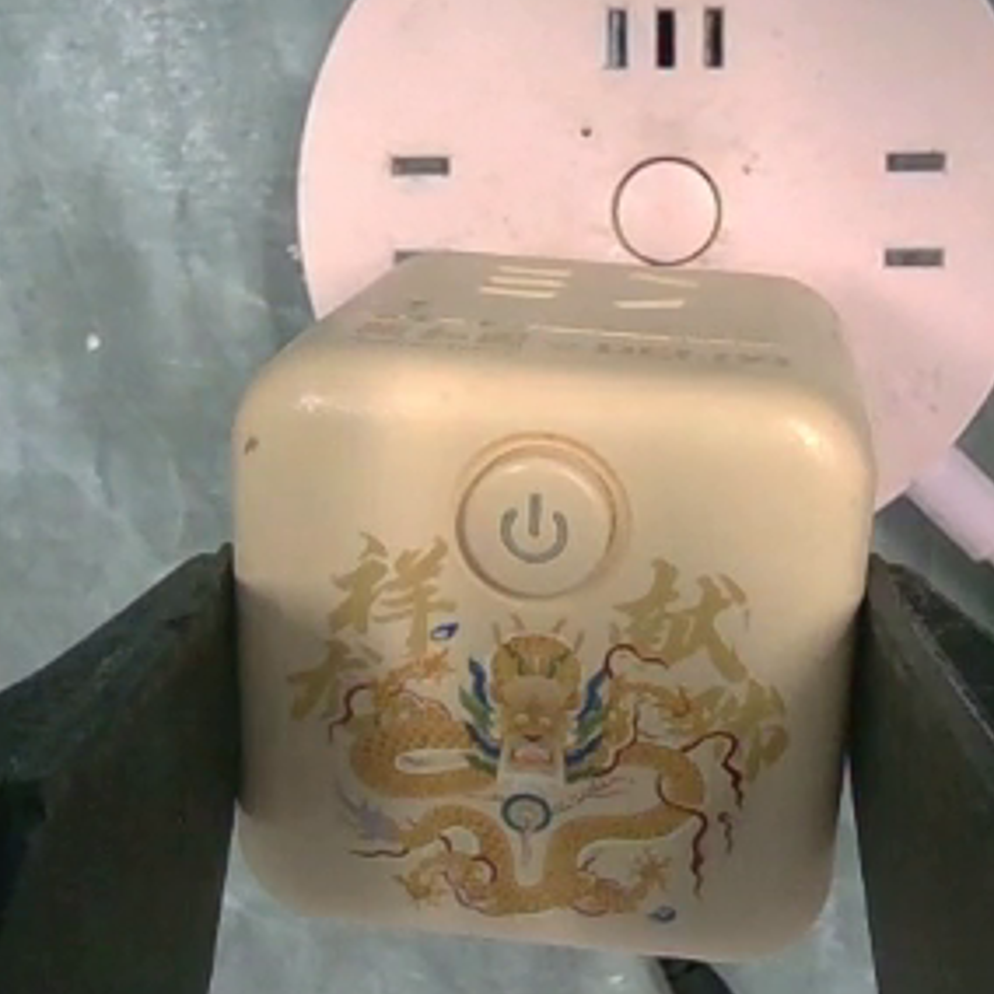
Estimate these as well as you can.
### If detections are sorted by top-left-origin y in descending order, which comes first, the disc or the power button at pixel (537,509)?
the power button

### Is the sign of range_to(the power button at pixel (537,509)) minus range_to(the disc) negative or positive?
negative

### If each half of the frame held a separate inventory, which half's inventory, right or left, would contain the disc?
right

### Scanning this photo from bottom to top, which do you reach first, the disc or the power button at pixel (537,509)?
the power button

